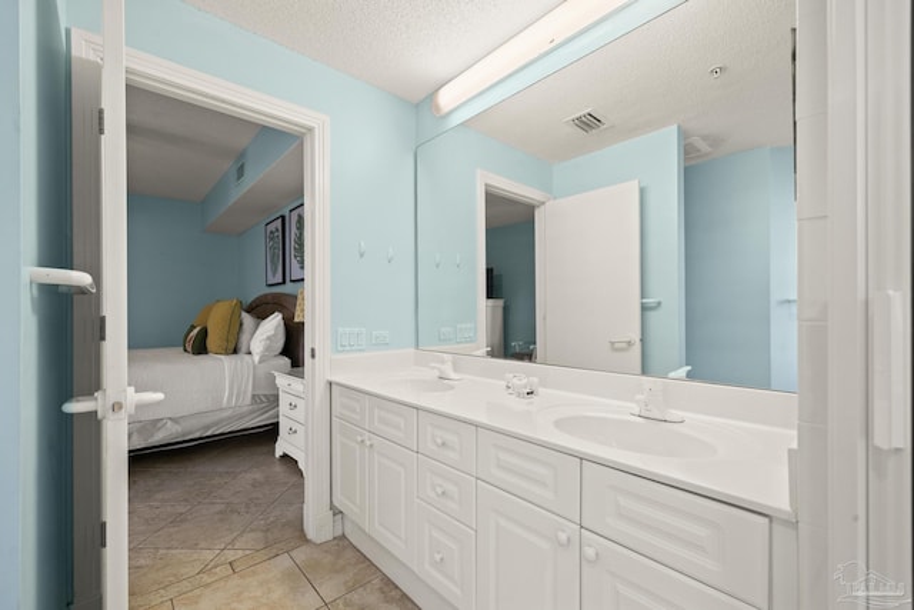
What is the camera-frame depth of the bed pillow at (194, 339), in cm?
353.7
